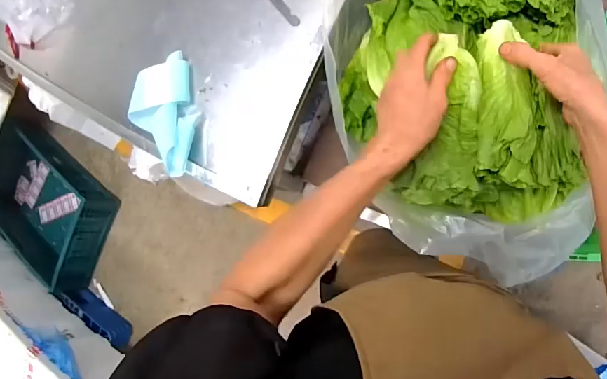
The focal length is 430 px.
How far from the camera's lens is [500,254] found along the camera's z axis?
1.552 feet

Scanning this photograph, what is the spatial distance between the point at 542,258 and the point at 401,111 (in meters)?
0.237

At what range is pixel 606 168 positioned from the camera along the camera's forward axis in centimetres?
31.8

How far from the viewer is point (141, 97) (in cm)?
61.4

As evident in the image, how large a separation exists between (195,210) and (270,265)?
3.976 feet

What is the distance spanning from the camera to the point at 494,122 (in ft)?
1.301

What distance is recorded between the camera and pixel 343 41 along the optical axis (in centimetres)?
59.7

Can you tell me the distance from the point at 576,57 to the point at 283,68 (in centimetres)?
38.6

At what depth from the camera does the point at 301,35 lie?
23.41 inches

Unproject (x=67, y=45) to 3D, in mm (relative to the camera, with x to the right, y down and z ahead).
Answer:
(-465, -239, 702)

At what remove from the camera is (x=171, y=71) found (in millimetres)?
604

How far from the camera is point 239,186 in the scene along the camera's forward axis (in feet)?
1.918

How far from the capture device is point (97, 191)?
147.6 centimetres

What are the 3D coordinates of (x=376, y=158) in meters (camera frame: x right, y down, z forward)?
(0.069, -0.029, 0.401)

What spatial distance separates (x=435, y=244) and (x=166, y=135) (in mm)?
382

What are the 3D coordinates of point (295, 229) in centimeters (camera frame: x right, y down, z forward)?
(-0.8, 3.7, 40.2)
